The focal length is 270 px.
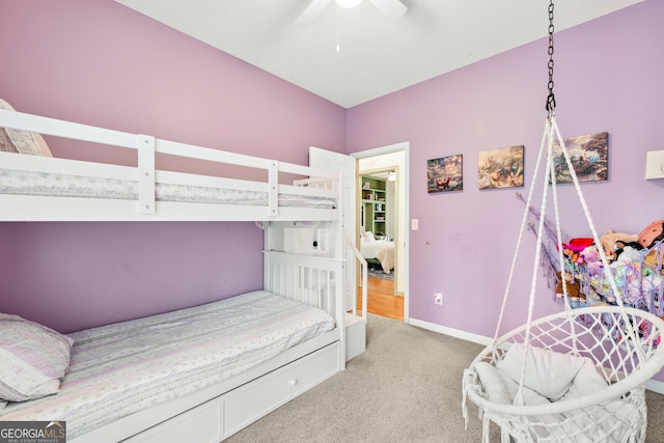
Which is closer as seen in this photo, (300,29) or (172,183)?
(172,183)

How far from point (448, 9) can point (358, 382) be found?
2.76 meters

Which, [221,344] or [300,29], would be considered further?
[300,29]

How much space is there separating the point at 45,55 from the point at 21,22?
18 cm

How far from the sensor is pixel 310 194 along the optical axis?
1.95 meters

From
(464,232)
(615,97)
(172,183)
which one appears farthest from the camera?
(464,232)

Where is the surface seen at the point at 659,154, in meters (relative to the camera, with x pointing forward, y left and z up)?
(1.75, -2.11, 0.44)

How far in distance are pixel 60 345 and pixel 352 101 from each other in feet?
11.2

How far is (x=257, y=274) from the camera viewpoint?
268cm

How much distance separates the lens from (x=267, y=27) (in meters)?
2.14

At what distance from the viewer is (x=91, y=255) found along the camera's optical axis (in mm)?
1813

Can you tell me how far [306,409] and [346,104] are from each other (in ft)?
10.8

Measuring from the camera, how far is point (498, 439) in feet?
4.87

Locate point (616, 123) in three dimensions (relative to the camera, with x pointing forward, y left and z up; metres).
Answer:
(1.94, -2.04, 0.70)

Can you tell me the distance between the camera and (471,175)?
2.63 m

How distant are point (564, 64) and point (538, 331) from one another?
2145 millimetres

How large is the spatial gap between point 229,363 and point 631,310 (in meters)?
1.94

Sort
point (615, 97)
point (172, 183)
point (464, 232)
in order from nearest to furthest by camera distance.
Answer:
point (172, 183), point (615, 97), point (464, 232)

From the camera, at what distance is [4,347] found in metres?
1.08

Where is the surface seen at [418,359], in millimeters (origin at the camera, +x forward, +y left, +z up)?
(2322, -742, -1182)

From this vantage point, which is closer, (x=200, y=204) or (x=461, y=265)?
(x=200, y=204)

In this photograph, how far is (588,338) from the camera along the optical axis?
210 centimetres

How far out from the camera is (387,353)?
2.42 m
